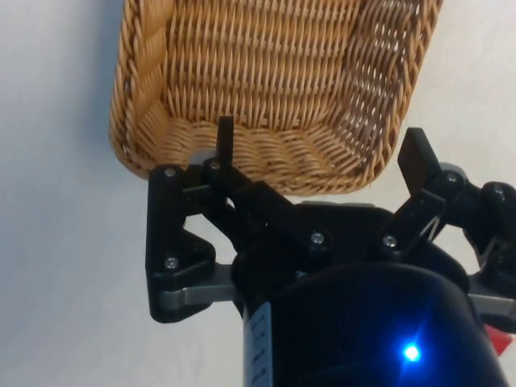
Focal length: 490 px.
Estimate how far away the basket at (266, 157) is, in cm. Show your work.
Real size ~ 19.2 cm
Edge pixels: (111, 98), (410, 98)
Apparent size = 410 - 111 = 299 px
Depth = focal length * real size / apparent size = 490 * 19.2 / 299 = 31.5 cm
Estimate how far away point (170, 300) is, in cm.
14.3
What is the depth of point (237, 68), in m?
0.342
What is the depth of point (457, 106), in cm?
40.6
